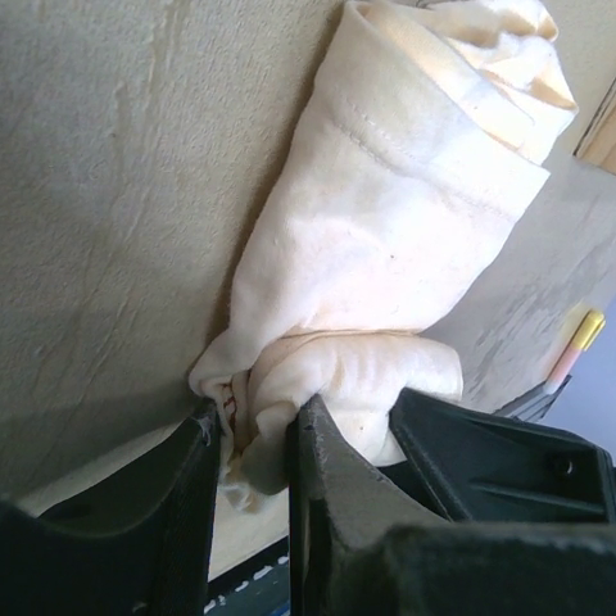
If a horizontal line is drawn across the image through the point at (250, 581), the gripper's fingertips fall above it.
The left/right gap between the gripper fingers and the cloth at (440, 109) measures 4 centimeters right.
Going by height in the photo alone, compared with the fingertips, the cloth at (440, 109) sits higher.
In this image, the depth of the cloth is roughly 12 centimeters.
